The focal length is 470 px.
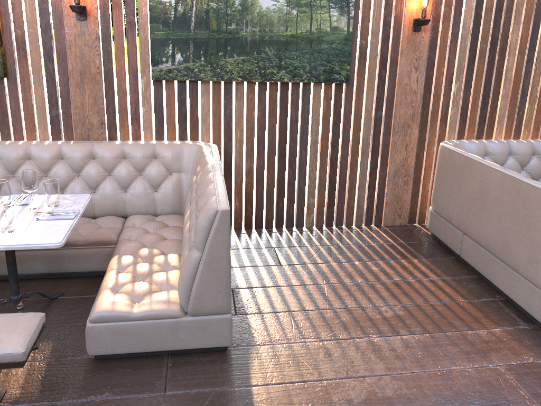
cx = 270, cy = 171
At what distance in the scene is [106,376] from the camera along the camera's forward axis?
7.87 feet

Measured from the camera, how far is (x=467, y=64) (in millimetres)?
4189

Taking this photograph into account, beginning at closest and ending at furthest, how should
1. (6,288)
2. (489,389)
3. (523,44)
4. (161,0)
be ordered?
1. (489,389)
2. (6,288)
3. (161,0)
4. (523,44)

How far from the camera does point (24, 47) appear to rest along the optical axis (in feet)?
11.8

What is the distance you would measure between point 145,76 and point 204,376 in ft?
7.84

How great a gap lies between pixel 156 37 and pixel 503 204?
2.85 meters

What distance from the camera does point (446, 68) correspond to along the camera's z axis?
417 cm

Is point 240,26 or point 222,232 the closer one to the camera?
point 222,232

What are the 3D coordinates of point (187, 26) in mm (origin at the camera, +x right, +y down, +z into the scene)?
(-655, -1143, 3679)

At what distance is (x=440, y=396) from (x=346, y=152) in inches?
91.0

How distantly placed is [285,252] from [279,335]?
3.70 ft

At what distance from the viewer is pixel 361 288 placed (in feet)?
10.9

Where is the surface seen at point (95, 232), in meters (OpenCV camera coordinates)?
(-1.26, 0.44, 3.37)

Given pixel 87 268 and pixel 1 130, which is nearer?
pixel 87 268

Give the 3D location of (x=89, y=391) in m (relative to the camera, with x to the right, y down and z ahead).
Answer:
(-0.89, 1.08, 2.29)

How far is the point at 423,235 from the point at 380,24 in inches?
75.8

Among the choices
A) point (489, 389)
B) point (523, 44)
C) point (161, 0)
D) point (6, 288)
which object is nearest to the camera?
point (489, 389)

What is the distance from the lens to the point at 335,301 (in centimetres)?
316

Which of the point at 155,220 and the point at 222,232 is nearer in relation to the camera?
the point at 222,232

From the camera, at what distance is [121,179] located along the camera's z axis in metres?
3.71

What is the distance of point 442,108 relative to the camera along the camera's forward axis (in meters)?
4.27

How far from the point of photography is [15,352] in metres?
1.99

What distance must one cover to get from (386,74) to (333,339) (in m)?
2.40
